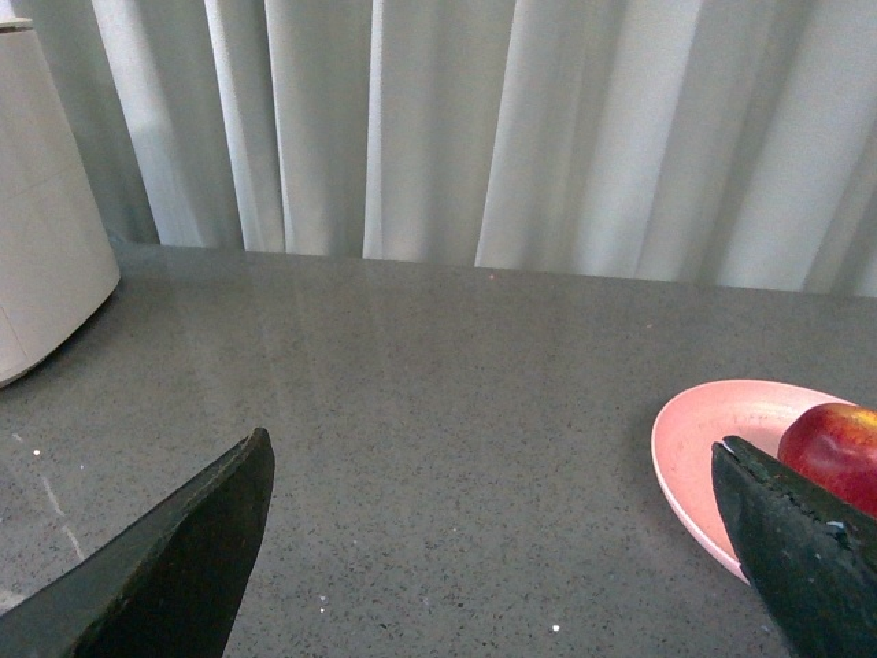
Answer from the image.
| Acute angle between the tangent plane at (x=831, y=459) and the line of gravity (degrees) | 29 |
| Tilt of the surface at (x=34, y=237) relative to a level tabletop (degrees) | 90 |
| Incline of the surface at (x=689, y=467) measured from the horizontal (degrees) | 6 |
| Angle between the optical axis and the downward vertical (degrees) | 60 |
